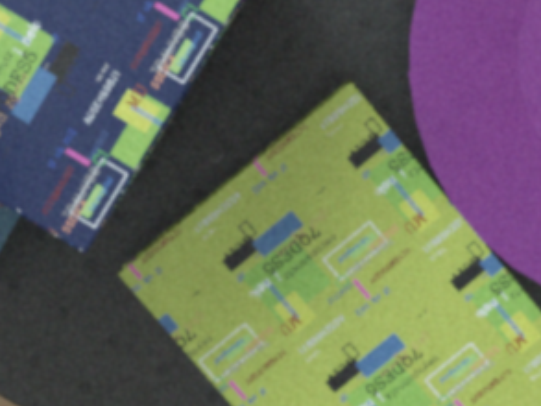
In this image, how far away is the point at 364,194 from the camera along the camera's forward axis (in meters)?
0.653

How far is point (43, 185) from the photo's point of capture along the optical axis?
49.6cm

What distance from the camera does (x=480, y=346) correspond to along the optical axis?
662 mm

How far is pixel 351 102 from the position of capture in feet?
2.126

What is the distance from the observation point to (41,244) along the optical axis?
26.53 inches

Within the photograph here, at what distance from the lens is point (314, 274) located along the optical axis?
65.8 centimetres

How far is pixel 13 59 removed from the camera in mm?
490

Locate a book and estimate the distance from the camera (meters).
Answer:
(370, 338), 0.662 meters

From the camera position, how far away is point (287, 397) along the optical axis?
2.184ft
